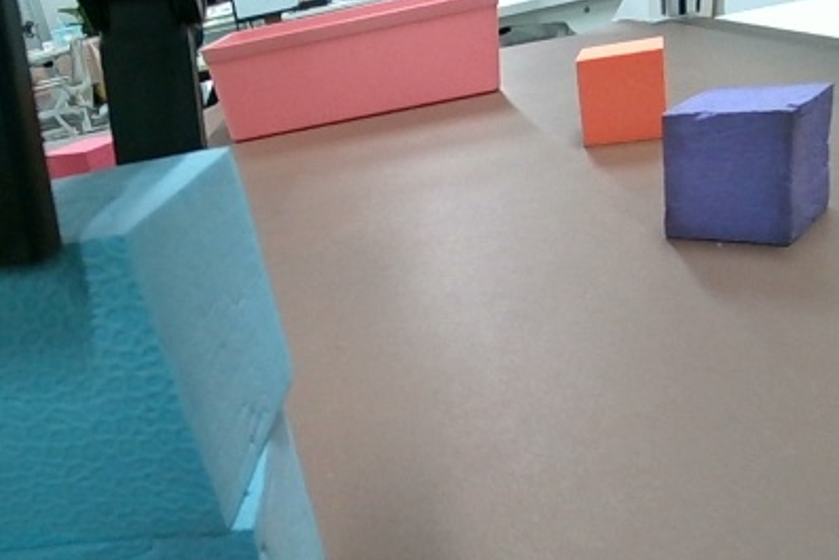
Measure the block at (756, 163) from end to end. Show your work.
Actual size ≈ 7.6 cm
Endpoints: (664, 163), (827, 163)
Apparent size = 827 - 664 = 163 px
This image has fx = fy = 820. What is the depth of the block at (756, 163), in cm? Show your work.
Distance from the camera = focal length * actual size / apparent size = 820 * 7.6 / 163 = 38.2 cm
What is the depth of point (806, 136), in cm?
36.5
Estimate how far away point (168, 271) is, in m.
0.140
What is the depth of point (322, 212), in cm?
58.3
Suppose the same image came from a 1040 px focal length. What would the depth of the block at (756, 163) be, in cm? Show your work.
Distance from the camera = focal length * actual size / apparent size = 1040 * 7.6 / 163 = 48.5 cm
